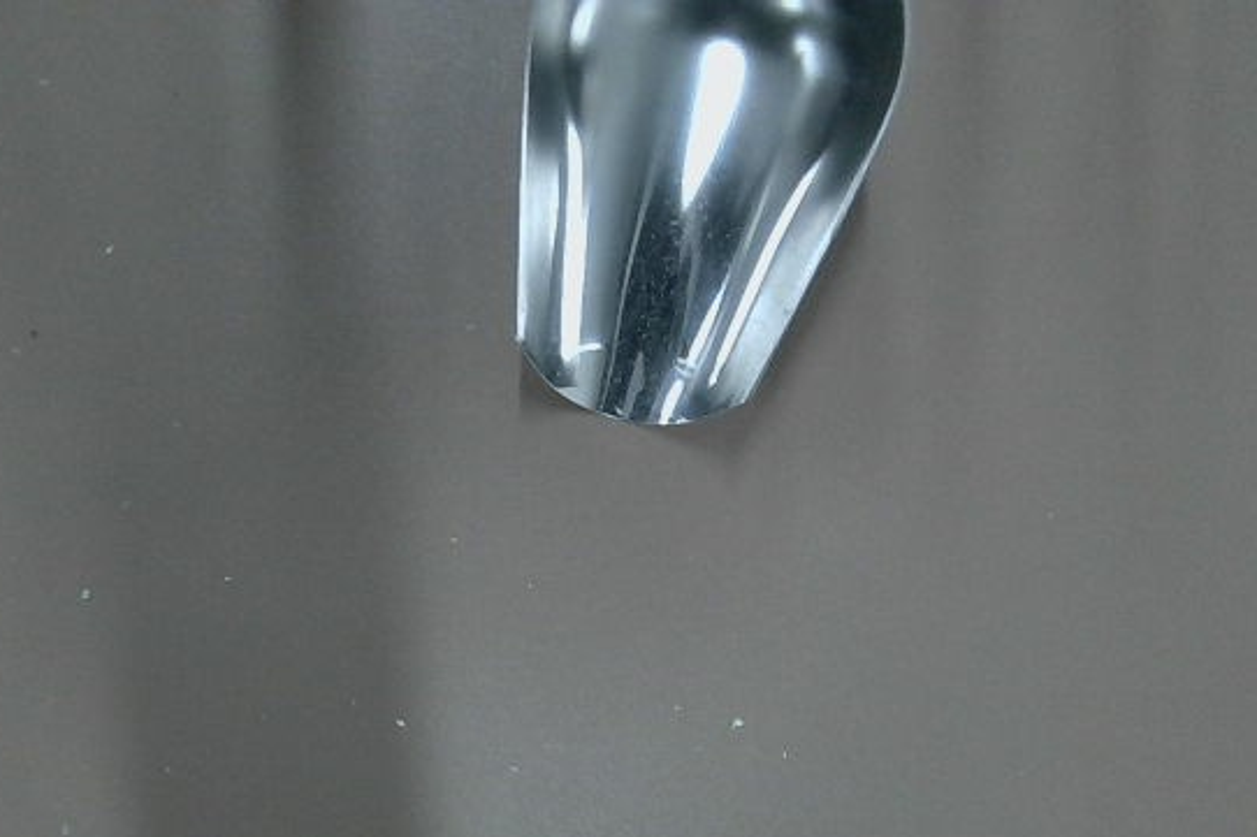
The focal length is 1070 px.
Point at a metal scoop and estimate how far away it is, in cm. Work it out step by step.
Pixel: (701, 133)
Endpoints: (522, 212), (845, 212)
Apparent size = 845 - 522 = 323 px
True size: about 8.8 cm
Distance from the camera = focal length * true size / apparent size = 1070 * 8.8 / 323 = 29.2 cm
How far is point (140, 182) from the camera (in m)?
0.316
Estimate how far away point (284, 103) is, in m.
0.314
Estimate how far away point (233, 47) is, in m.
0.313
